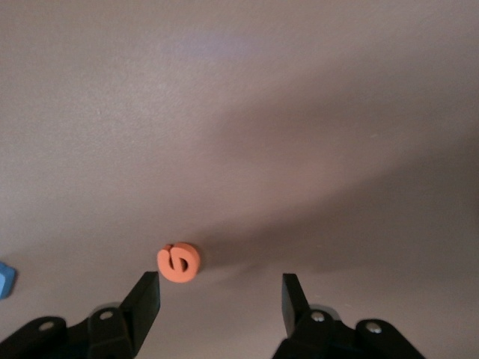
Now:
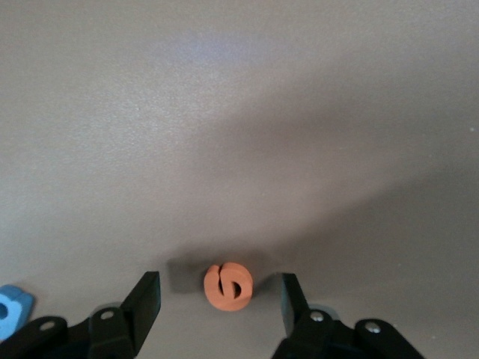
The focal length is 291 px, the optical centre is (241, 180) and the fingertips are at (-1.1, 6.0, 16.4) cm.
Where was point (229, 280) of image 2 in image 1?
[177, 257]
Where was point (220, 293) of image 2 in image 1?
[171, 268]
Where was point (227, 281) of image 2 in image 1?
[176, 258]
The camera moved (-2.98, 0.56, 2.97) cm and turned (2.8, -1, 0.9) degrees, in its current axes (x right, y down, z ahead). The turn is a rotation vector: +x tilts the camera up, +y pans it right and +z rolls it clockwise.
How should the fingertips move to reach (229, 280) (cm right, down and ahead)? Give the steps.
Match in image 1: (177, 257)
Lens distortion: small
With the camera's turn undone = (177, 257) rotated by (-2.8, 1, -0.9) degrees = (183, 273)
Disparity in x = 183 - 229 = -46 px
Pixels from centre = 183 - 241 = -58 px
Depth = (focal length · move right - pixels from centre · move ahead) / disparity = (291 · (-2.98) - (-58) · 2.97) / (-46) = (-867.18 - (-172.26)) / (-46) = -694.92 / (-46) = 15.1 cm
Right of the camera = (x - centre x) · depth / focal length = (229 - 241) · 15.1 / 291 = -0.6 cm
Down from the camera = (y - centre y) · depth / focal length = (280 - 180) · 15.1 / 291 = 5.2 cm
From the fingertips = (right, down, depth) - fingertips = (-0.6, 5.2, 15.1) - (-1.1, 6.0, 16.4) = (0.5, -0.8, -1.3) cm
Between the fingers? yes
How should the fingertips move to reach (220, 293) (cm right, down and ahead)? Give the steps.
Match in image 1: (171, 268)
Lens distortion: small
With the camera's turn undone = (171, 268) rotated by (-2.8, 1, -0.9) degrees = (177, 284)
Disparity in x = 177 - 220 = -43 px
Pixels from centre = 177 - 241 = -64 px
Depth = (focal length · move right - pixels from centre · move ahead) / disparity = (291 · (-2.98) - (-64) · 2.97) / (-43) = (-867.18 - (-190.08)) / (-43) = -677.1 / (-43) = 15.7 cm
Right of the camera = (x - centre x) · depth / focal length = (220 - 241) · 15.7 / 291 = -1.1 cm
Down from the camera = (y - centre y) · depth / focal length = (293 - 180) · 15.7 / 291 = 6.1 cm
From the fingertips = (right, down, depth) - fingertips = (-1.1, 6.1, 15.7) - (-1.1, 6.0, 16.4) = (0.0, 0.1, -0.7) cm
Between the fingers? yes
